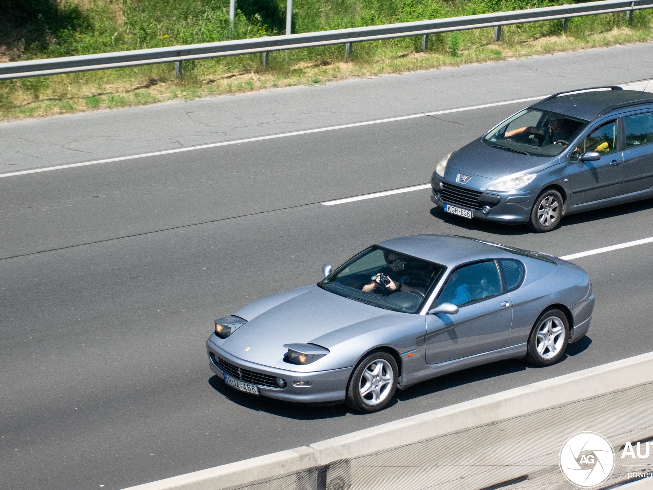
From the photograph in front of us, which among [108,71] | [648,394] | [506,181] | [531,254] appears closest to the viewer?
[648,394]

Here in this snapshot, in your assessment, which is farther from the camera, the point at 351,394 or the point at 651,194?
the point at 651,194

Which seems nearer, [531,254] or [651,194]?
[531,254]

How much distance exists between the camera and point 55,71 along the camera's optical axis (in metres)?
35.0

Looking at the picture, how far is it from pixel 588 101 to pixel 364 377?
12.8 meters

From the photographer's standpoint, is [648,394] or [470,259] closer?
[648,394]

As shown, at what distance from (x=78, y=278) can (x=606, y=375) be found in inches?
363

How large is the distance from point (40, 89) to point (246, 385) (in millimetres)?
21572

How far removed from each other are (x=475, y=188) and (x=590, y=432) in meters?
11.9

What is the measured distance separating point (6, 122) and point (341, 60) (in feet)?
36.6

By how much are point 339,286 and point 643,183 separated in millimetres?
10810

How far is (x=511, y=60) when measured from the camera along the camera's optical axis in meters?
43.9

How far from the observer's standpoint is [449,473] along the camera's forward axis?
11.8m

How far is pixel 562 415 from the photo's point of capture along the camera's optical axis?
12654 millimetres

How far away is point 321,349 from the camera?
14781 millimetres

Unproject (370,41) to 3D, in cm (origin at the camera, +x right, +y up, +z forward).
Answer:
(105, 490, 4222)

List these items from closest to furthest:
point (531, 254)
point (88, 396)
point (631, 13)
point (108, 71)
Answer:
point (88, 396) → point (531, 254) → point (108, 71) → point (631, 13)

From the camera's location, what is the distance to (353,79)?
40.2 m

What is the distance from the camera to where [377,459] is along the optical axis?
1105 centimetres

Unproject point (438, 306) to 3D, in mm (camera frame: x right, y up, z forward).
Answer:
(1019, -557, 15921)

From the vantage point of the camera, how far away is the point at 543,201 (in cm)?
2479

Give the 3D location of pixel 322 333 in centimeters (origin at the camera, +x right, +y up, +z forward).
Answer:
(-4, -76, 1521)

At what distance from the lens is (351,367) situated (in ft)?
48.5
